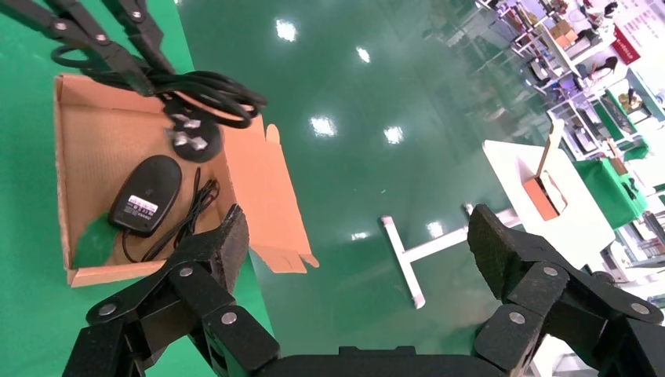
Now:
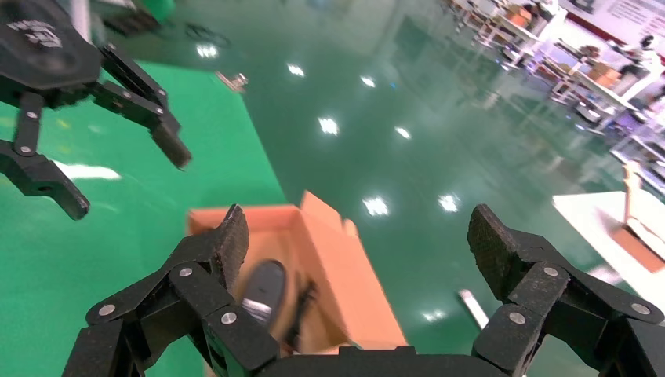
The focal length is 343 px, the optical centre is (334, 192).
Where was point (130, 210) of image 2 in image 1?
out of view
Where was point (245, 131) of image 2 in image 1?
[168, 5]
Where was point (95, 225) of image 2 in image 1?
out of view
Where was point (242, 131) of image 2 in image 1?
[164, 4]
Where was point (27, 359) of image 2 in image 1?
out of view
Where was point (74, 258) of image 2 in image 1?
out of view
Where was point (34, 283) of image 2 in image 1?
out of view
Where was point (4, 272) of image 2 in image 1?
out of view
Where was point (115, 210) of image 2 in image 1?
out of view
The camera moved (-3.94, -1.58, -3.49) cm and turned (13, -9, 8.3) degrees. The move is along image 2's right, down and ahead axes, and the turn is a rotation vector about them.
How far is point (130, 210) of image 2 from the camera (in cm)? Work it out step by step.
In image 1: out of view, so can't triangulate
Depth by eye ≈ 52.2 cm
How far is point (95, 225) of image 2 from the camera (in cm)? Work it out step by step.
In image 1: out of view, so can't triangulate
Depth by eye ≈ 48.3 cm
